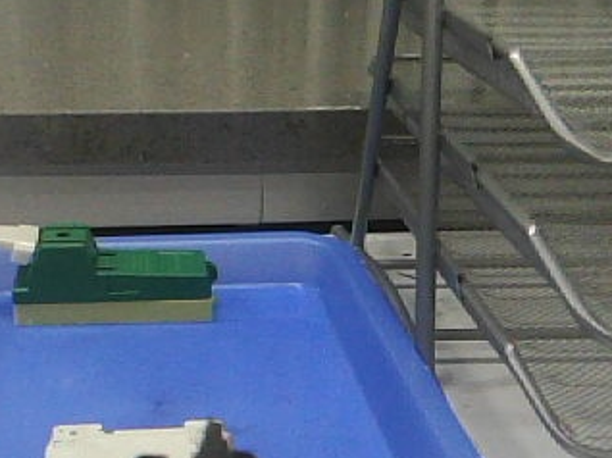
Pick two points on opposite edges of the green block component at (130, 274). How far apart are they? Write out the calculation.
True size ≈ 11.7 cm
Edge pixels: (18, 274), (216, 274)
Apparent size = 216 - 18 = 198 px
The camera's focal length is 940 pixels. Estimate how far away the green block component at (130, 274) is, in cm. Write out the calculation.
Depth = focal length × true size / apparent size = 940 × 11.7 / 198 = 55.5 cm
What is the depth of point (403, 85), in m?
0.548
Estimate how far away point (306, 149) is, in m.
0.670
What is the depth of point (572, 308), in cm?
34.6
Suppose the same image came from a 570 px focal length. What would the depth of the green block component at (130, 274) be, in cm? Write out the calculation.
Depth = focal length × true size / apparent size = 570 × 11.7 / 198 = 33.7 cm
